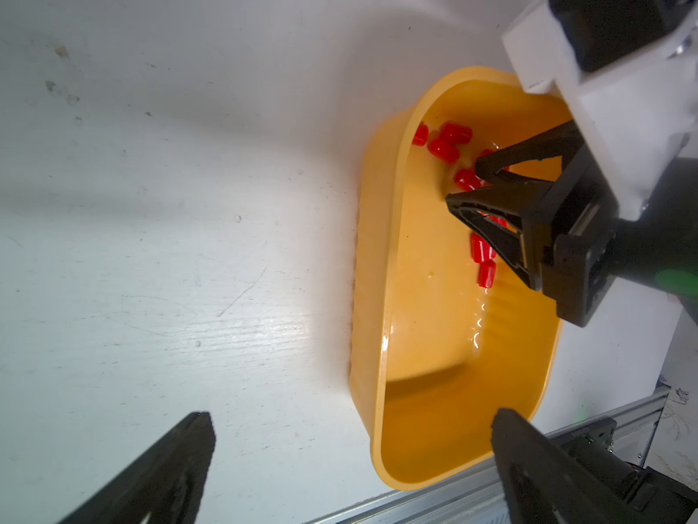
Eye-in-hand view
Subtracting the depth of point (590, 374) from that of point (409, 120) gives -10.7 in.
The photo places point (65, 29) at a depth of 5.0 in.
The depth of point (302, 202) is 7.4 in.
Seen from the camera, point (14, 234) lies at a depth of 5.4 in.
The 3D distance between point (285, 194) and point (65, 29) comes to 4.5 in.
